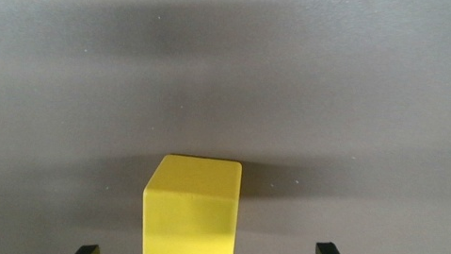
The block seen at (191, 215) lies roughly 3.5 centimeters from the fingertips.
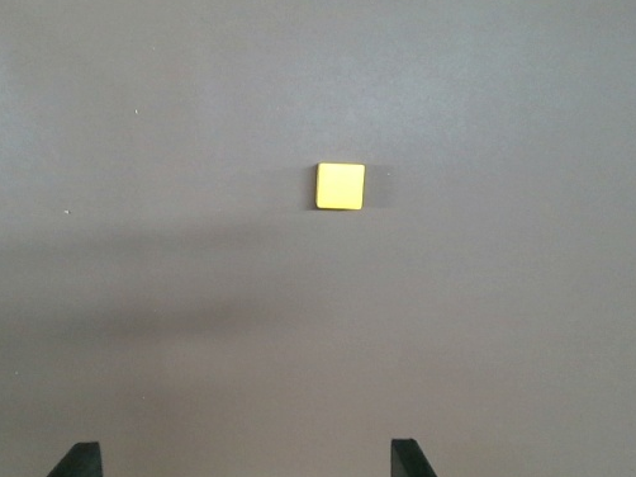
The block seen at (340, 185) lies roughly 42.9 centimeters from the fingertips.
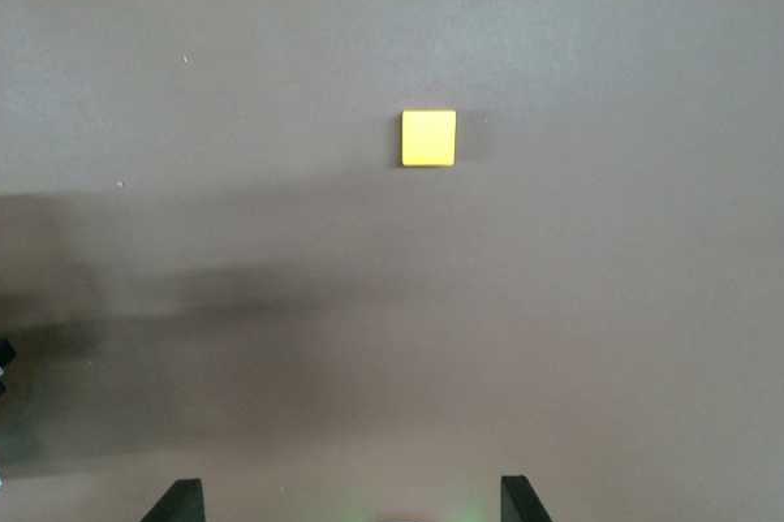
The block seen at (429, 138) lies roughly 39.2 centimeters from the fingertips.
